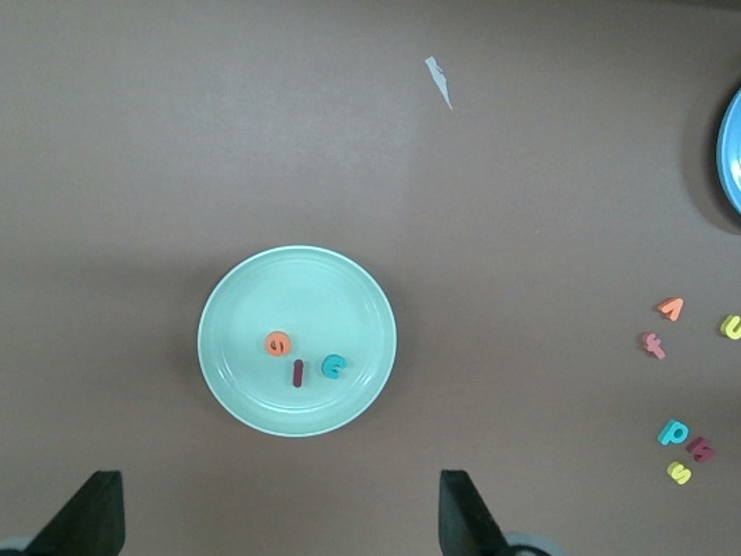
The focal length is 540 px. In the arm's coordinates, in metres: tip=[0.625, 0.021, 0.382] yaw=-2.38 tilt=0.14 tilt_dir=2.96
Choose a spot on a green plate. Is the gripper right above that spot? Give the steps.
Green plate: pixel (285, 280)
Where the gripper would land: (275, 268)
Error right in the picture ≈ 0.010 m
Error up in the picture ≈ -0.013 m
Picture right, in the arm's axes = (cos(yaw), sin(yaw)) = (cos(-2.38), sin(-2.38)) = (-0.724, -0.690)
Picture up, in the arm's axes = (-sin(yaw), cos(yaw)) = (0.690, -0.724)
Move = error right · picture right + error up · picture up = 0.010 · (-0.724, -0.690) + (-0.013) · (0.690, -0.724) = (-0.016, 0.003) m
Goal = tip + move = (0.625, 0.021) + (-0.016, 0.003) = (0.609, 0.024) m
Distance to move = √((-0.016)² + 0.003²) = 0.016 m
Lined up (within 0.02 m)? 0.016 < 0.02, so yes
